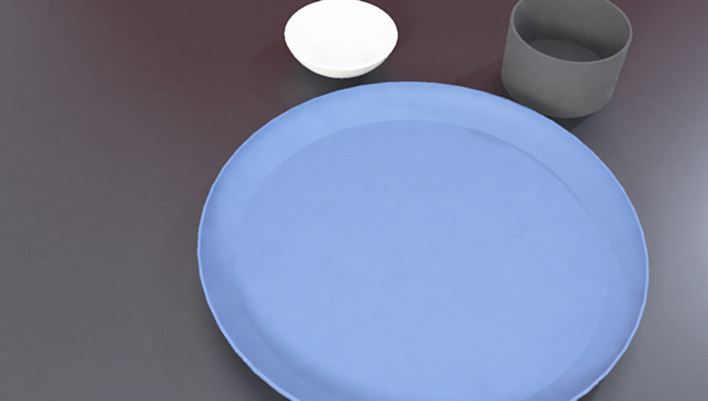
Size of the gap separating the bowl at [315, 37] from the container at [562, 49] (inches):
3 inches
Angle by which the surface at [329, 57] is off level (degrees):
0 degrees
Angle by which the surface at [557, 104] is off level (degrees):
89 degrees
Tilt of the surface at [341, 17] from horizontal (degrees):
55 degrees
